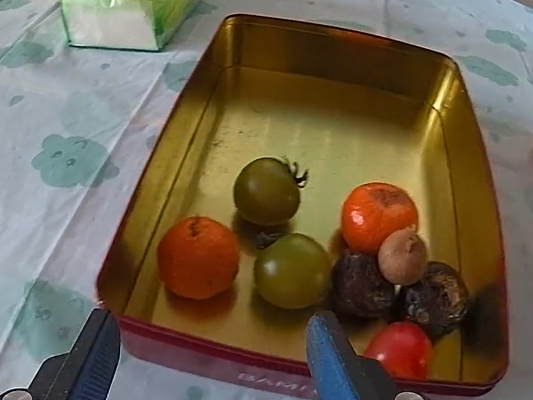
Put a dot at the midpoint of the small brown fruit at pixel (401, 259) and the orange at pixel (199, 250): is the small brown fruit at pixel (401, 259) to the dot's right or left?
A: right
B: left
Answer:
A
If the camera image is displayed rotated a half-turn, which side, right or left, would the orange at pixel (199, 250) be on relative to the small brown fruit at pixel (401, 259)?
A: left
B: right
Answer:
B
